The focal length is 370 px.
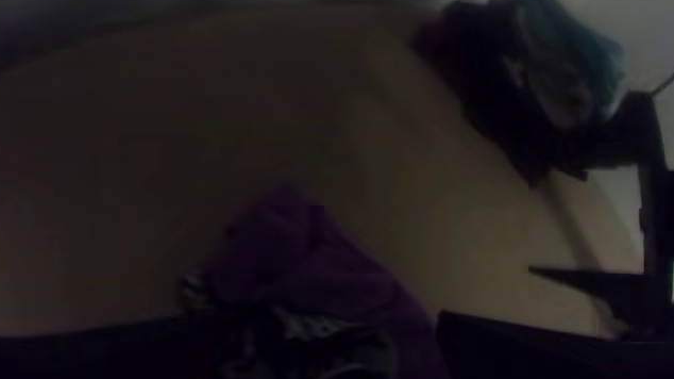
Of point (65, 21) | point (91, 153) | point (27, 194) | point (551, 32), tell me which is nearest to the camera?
point (27, 194)

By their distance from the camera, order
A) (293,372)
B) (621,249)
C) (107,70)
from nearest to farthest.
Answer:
(293,372)
(107,70)
(621,249)

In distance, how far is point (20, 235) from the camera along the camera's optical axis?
19.2cm

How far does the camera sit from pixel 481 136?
475 mm

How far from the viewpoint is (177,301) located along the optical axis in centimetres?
22.2

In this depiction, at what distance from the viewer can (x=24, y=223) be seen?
198mm

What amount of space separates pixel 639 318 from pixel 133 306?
0.32 meters

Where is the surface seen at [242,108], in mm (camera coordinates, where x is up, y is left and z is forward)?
(78, 88, 333)

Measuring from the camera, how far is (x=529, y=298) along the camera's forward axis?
354 mm

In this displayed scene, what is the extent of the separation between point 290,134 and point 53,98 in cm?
23.3

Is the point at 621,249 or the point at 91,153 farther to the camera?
the point at 621,249

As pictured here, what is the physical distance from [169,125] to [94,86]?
93 mm

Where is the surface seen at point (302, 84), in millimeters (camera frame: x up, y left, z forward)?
(113, 37, 383)

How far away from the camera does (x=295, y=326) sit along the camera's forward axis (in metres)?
0.19

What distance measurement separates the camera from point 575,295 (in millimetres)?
394

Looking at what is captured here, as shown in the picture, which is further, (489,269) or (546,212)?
(546,212)

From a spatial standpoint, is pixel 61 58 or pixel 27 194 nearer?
pixel 27 194

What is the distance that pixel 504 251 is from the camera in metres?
0.38

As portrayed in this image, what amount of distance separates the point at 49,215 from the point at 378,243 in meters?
0.27

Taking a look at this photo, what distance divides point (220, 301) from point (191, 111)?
0.19 m

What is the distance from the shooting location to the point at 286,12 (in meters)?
0.45

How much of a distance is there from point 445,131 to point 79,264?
41.5 centimetres

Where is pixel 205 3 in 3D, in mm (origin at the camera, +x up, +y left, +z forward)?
(297, 203, 500)
